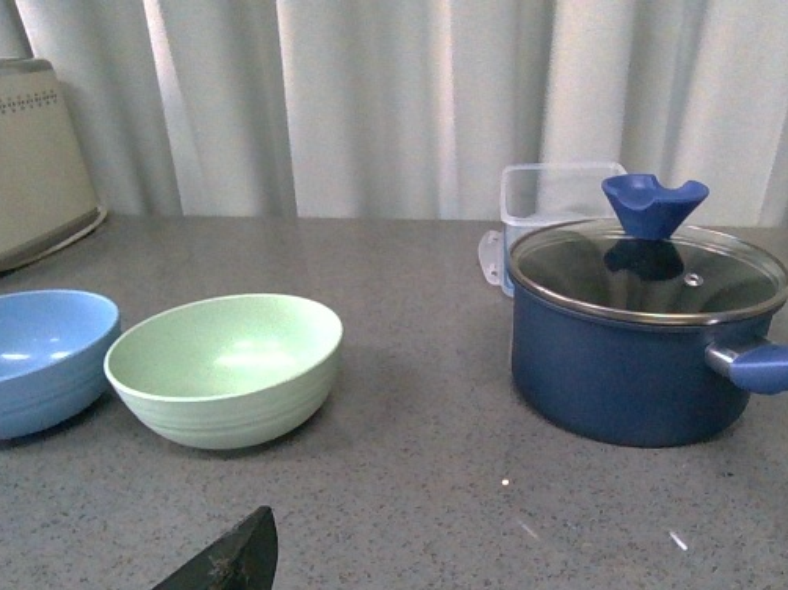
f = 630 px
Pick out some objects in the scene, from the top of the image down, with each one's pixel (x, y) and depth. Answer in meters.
clear plastic container: [532, 196], 0.765 m
green bowl: [242, 371], 0.437 m

